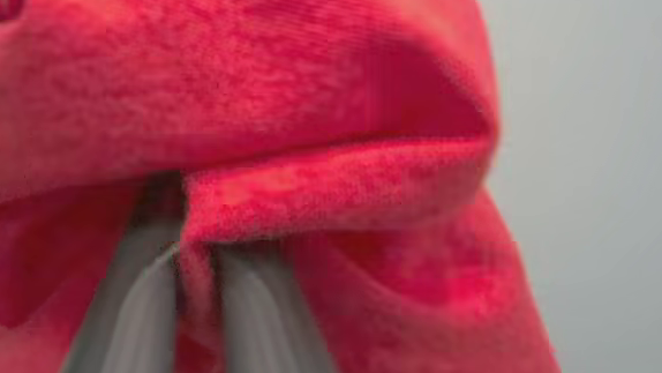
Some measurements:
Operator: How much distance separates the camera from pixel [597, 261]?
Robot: 61.1 centimetres.
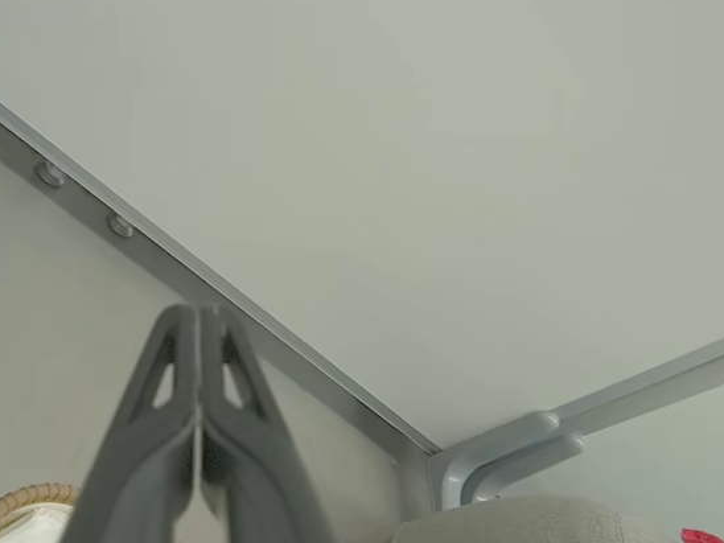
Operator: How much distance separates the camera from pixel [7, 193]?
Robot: 65.3 centimetres.
